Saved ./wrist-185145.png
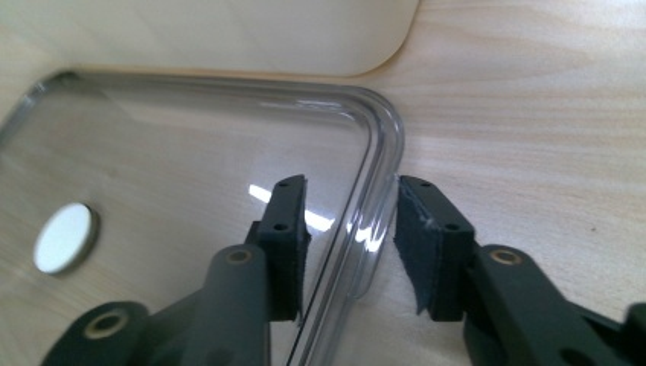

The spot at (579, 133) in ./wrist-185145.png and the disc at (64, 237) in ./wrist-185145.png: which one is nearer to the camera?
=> spot at (579, 133) in ./wrist-185145.png
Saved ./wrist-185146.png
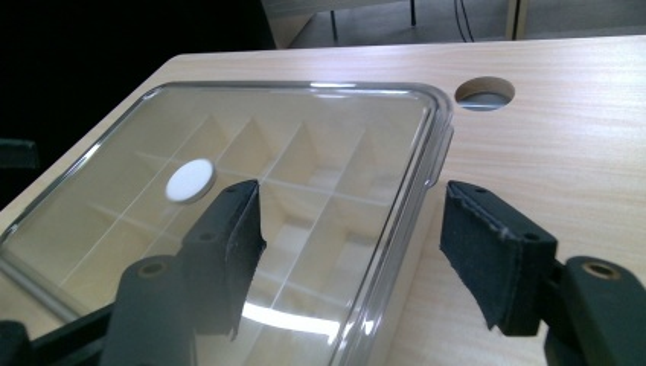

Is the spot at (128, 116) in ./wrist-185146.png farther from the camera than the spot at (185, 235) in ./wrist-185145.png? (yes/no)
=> yes
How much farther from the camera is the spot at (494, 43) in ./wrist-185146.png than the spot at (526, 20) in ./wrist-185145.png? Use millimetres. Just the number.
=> 207
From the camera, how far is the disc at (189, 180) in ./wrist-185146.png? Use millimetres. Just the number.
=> 216
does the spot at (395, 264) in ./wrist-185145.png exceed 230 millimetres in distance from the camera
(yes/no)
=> no
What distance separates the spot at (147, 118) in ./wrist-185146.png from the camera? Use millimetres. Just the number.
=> 326
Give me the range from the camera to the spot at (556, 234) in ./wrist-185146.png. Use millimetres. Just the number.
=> 204
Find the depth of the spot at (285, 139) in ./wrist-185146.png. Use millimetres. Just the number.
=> 297
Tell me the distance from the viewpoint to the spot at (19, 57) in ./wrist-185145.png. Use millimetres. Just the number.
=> 324
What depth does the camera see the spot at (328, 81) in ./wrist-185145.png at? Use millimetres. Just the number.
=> 154
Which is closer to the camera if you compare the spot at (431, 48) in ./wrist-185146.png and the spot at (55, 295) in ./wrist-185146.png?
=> spot at (55, 295) in ./wrist-185146.png
